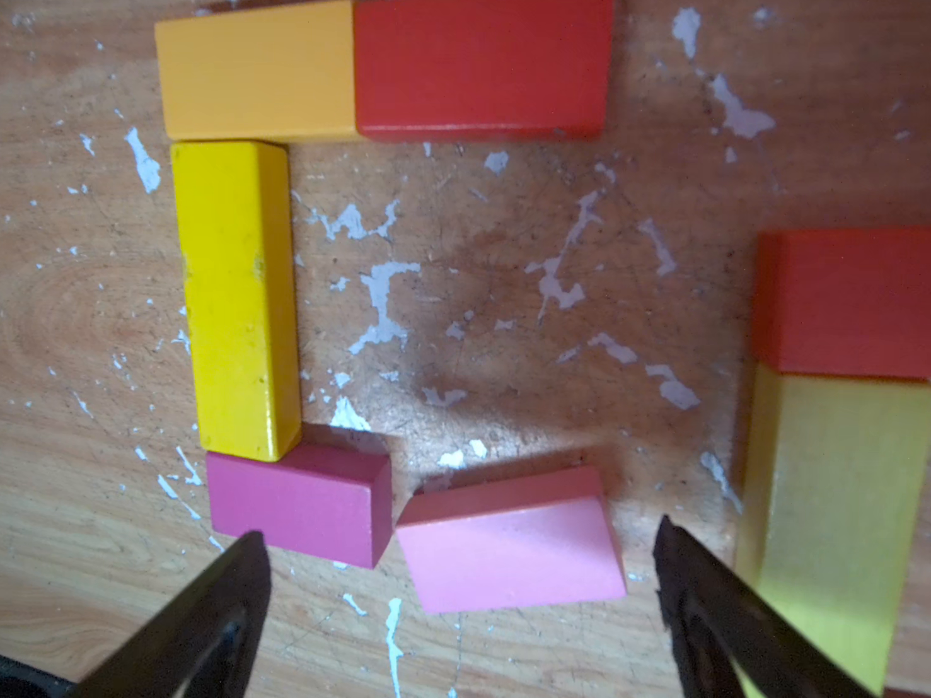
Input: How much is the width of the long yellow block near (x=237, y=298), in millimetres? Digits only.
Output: 33
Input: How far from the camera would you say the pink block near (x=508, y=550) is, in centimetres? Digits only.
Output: 12.0
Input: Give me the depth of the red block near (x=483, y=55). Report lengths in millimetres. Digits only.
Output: 97
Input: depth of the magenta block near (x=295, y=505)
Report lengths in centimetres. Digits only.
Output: 13.4
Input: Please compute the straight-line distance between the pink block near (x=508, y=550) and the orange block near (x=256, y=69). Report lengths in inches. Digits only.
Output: 5.5
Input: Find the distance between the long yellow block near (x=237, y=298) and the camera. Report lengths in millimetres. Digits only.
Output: 127
